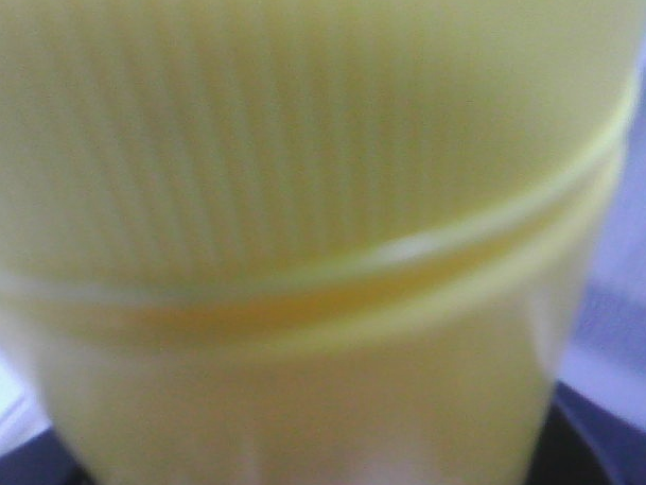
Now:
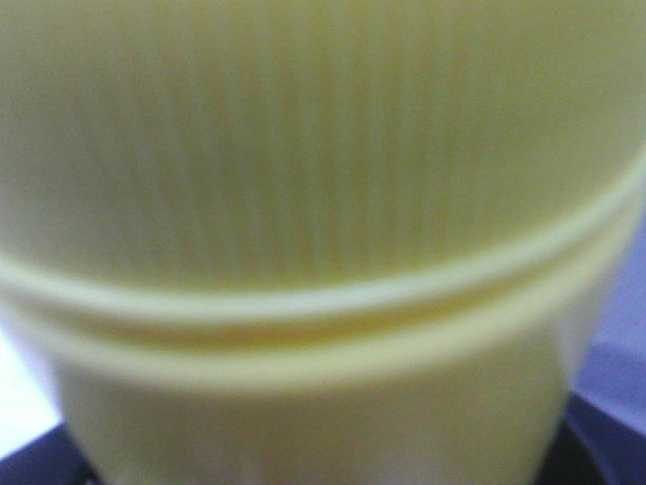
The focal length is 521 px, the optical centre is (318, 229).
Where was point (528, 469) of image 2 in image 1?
on the gripper
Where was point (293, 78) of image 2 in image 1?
out of view
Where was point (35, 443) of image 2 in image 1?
on the gripper
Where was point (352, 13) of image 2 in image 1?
out of view
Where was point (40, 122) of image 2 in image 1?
out of view
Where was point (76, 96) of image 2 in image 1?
out of view
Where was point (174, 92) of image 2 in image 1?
out of view
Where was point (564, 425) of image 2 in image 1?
on the gripper
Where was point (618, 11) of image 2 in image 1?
out of view
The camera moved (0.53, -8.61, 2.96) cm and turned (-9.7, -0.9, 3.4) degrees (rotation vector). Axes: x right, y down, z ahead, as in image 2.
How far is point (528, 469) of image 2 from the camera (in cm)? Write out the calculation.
In image 1: it moves with the camera, so can't triangulate
Depth by eye ≈ 5.3 cm
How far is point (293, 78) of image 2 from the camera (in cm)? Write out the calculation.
In image 1: out of view, so can't triangulate
Depth by eye ≈ 8.9 cm
